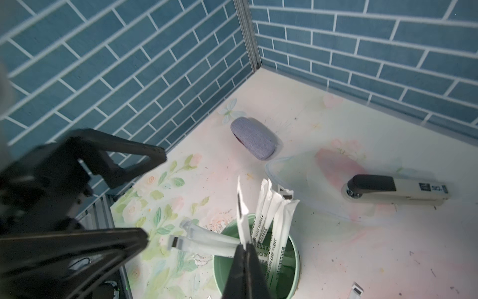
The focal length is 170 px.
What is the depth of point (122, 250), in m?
0.103
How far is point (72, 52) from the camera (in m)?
0.370
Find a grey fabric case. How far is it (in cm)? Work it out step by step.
Location: (256, 140)
Edges: (244, 145), (261, 129)
Apparent size = sqrt((261 - 244)^2 + (145 - 129)^2) = 23 px
True size: about 6.1 cm
Distance from the camera = focal length * true size / apparent size = 170 * 6.1 / 23 = 45.1 cm
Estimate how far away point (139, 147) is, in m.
0.164
